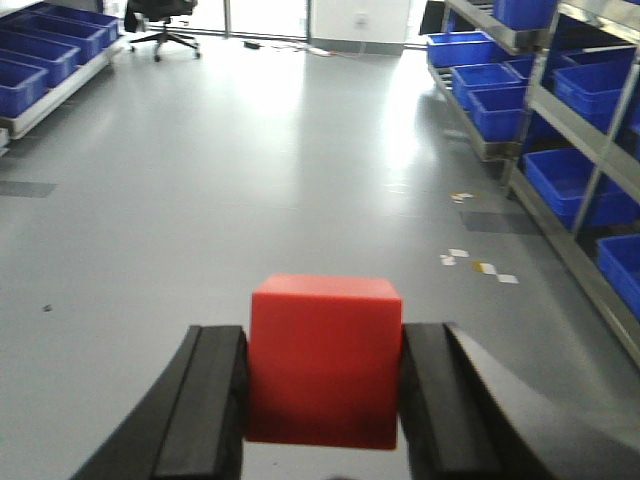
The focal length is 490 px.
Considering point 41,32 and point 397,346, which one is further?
point 41,32

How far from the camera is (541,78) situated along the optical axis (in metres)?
2.101

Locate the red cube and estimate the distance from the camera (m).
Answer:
(325, 361), 0.105 m

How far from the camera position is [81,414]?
50.28 inches

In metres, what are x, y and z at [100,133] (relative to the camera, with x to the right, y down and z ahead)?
(-1.205, -0.497, 2.732)

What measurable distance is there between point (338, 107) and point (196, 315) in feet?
6.891

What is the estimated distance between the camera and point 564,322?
1679mm

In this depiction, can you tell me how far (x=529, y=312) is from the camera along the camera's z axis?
1.708 metres

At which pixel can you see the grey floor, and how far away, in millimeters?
(201, 180), 2356 millimeters

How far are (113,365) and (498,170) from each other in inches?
82.09

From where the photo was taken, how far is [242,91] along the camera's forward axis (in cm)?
347.6

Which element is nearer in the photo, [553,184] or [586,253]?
[586,253]

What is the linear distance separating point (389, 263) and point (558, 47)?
114.7 centimetres

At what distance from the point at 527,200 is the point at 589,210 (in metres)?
0.414

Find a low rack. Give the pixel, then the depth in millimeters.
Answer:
[55,98], 2603 millimeters

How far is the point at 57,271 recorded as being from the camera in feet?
5.695

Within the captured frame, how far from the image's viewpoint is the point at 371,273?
1835mm

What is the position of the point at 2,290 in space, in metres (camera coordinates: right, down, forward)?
(-1.042, 0.217, 1.637)

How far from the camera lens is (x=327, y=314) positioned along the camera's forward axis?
0.104 m
